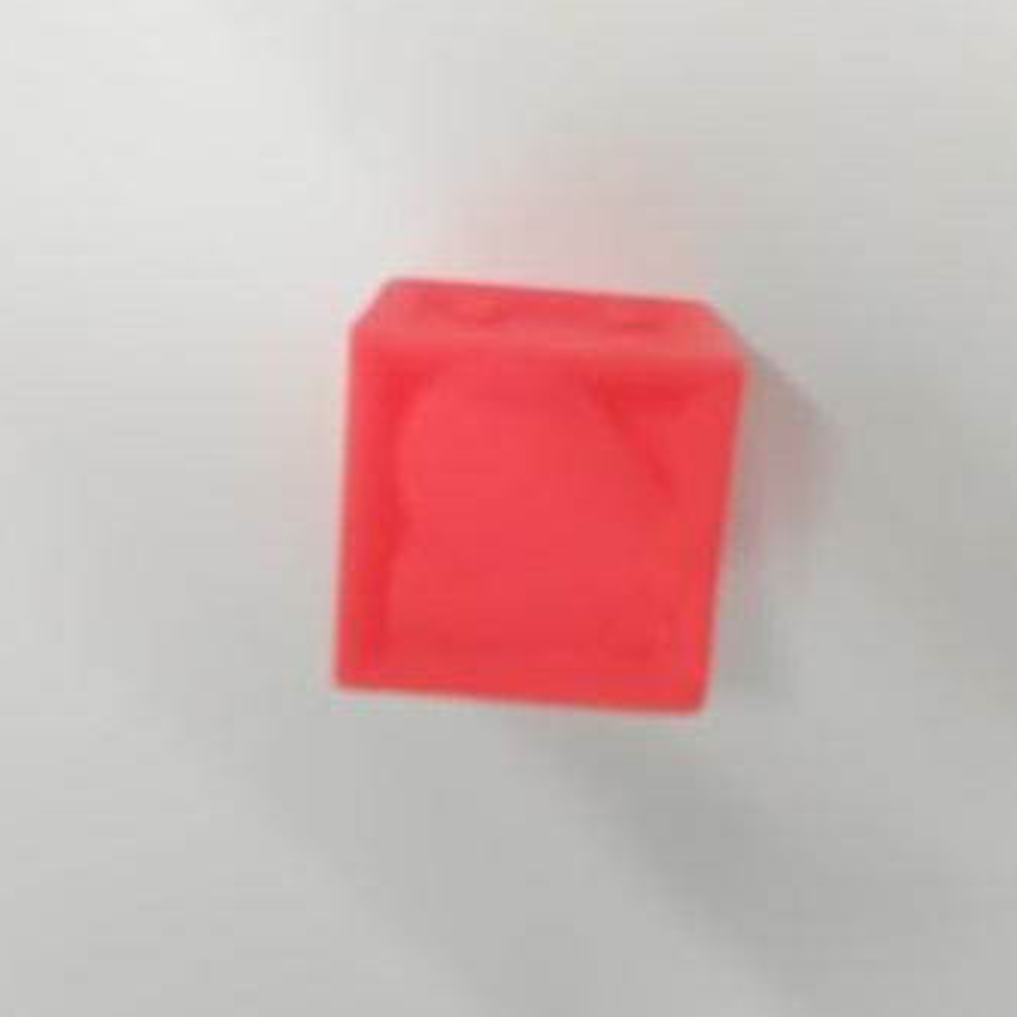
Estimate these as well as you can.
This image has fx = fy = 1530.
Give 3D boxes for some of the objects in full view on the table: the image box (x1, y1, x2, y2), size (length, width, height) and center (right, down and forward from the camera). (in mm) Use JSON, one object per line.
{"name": "red cube", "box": [337, 279, 744, 710], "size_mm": [54, 53, 53], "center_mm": [5, -6, 238]}

